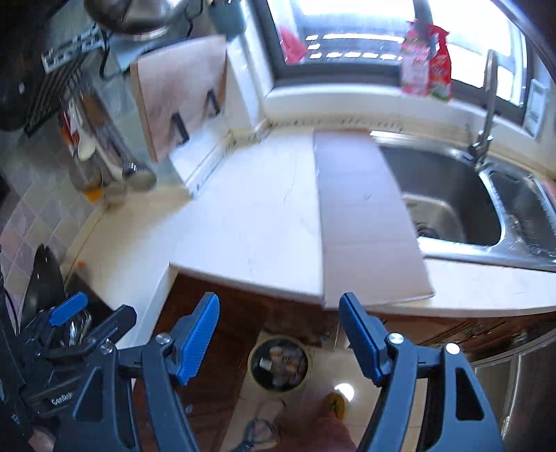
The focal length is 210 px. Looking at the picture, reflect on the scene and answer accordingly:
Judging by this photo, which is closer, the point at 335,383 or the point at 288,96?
the point at 288,96

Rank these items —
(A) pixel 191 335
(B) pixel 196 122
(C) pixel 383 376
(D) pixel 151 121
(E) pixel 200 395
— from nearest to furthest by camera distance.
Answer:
1. (C) pixel 383 376
2. (A) pixel 191 335
3. (D) pixel 151 121
4. (B) pixel 196 122
5. (E) pixel 200 395

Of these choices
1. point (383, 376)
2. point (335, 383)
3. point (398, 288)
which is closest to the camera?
point (383, 376)

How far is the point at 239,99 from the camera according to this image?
51.0 centimetres

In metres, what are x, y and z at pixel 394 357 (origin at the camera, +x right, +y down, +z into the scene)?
(0.046, 0.047, 0.066)

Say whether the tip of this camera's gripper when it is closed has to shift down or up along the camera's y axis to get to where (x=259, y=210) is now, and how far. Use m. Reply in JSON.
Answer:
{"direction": "up", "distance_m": 0.092}

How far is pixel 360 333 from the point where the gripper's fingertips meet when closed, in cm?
5.8

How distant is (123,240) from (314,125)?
26.22 inches

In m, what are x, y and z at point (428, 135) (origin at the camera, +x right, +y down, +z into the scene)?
(0.466, -0.321, 0.482)

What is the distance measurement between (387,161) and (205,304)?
612mm

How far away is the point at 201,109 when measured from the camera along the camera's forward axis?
0.425 meters

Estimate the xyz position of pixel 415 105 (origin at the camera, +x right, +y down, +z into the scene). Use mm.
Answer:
(405, -395, 441)

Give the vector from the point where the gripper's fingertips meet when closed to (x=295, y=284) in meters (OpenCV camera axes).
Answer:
(0.023, 0.031, 0.175)

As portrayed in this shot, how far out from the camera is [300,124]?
61.7 cm

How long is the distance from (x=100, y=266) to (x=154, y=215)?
23.4 cm

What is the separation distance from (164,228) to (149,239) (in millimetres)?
48

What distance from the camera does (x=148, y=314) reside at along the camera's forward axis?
33.8cm

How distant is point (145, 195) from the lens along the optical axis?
0.543 metres

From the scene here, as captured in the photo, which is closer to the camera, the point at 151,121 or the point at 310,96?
the point at 151,121

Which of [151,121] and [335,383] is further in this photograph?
[335,383]

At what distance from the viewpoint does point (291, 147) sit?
21.31 inches

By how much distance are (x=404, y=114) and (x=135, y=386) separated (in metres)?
0.986

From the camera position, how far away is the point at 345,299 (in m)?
0.108

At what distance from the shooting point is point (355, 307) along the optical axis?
0.099m

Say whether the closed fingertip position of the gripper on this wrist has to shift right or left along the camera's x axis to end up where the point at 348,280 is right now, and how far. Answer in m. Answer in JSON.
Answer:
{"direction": "right", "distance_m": 0.096}

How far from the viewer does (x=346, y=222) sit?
0.342 meters

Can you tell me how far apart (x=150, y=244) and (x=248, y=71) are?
557mm
